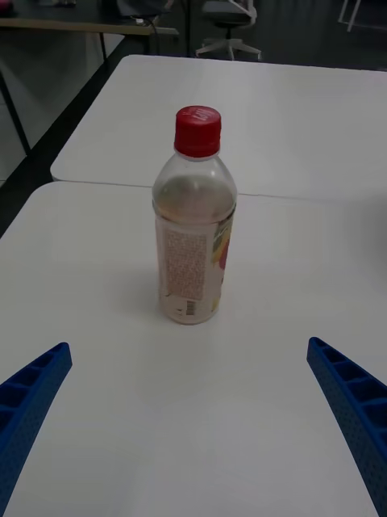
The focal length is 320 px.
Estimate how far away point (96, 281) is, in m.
0.375
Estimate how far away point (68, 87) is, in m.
2.305
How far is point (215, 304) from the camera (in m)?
0.334
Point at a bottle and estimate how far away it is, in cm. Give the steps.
Location: (193, 202)
Edges: (156, 214), (232, 214)
Size in pixels = 232 − 156 = 76 px
Real size ≈ 5.9 cm
Depth = focal length × real size ÷ size in pixels = 320 × 5.9 ÷ 76 = 24.8 cm
